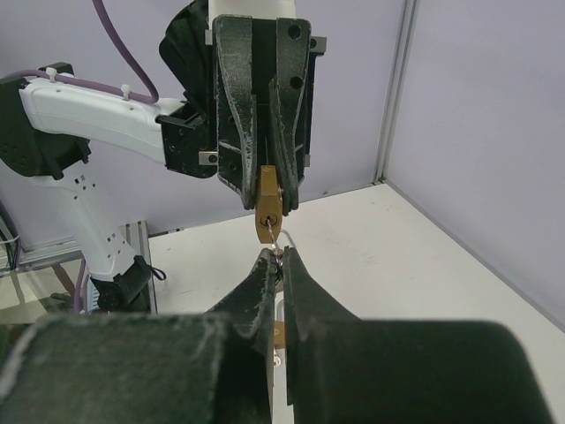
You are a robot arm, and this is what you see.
[request] Pick the farther one: point (400,191) or point (393,49). Answer in JSON.
[reply] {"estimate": "point (400,191)"}
[request] Please identify which of point (275,263) and point (399,317) is nearest the camera. Answer in JSON.
[reply] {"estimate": "point (275,263)"}
[request] Point (262,306) from point (399,317), distance, in centimetres? Answer in JSON.
[reply] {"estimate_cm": 64.4}
[request] Quick one: how much further out is point (526,215) than point (262,306), in centimetres? Answer in JSON.
[reply] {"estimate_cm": 60.0}
